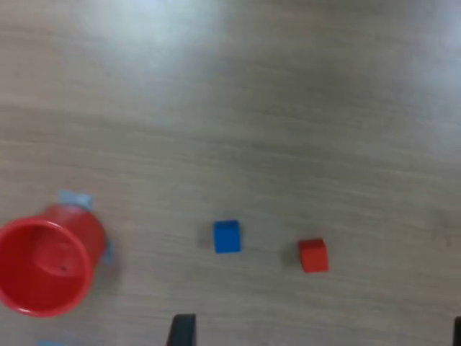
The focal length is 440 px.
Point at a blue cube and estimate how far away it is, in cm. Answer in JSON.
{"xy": [227, 236], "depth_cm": 43.5}
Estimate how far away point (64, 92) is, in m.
0.433
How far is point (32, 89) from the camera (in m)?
0.432
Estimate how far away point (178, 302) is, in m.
0.479
